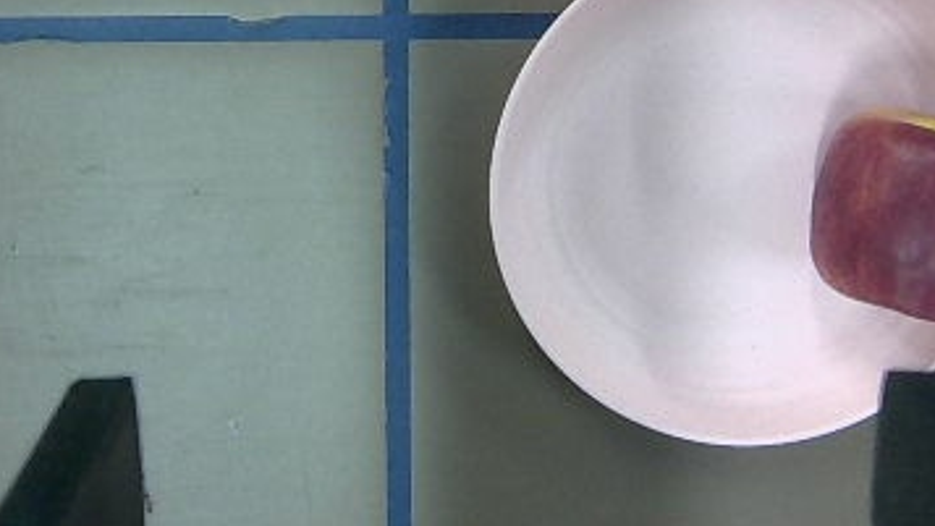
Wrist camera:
- the apple @ (928,213) separation from fingertips: 289 mm
- the plate @ (677,103) approach depth from fingertips: 310 mm
- L/R of the plate @ (677,103) w.r.t. gripper: right
